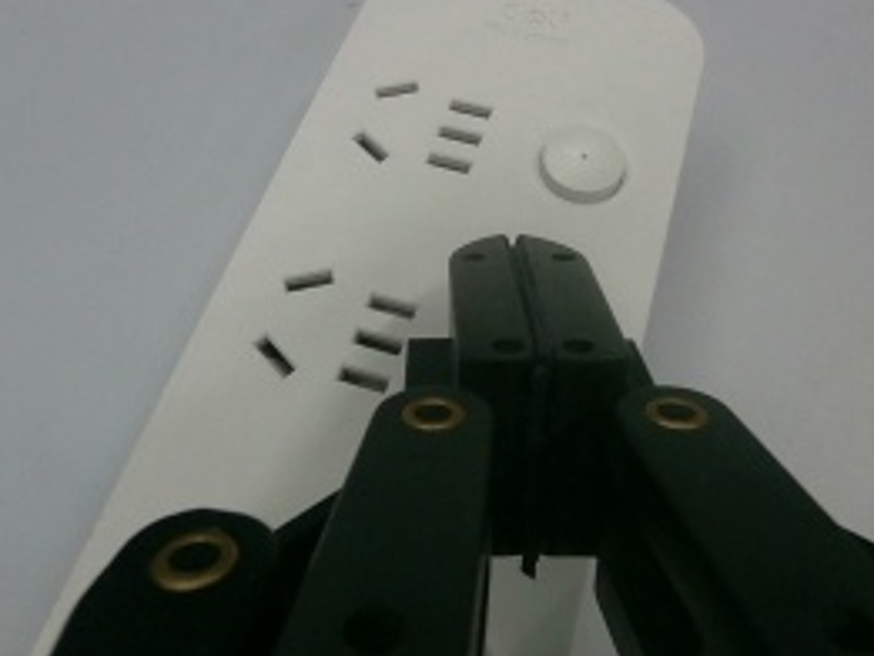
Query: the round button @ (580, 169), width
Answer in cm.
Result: 1.5 cm
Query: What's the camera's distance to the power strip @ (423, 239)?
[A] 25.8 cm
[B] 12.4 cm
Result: B
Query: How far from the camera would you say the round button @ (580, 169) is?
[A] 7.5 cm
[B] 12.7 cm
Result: B
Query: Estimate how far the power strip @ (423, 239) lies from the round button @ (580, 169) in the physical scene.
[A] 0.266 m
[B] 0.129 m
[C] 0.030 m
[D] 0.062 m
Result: C
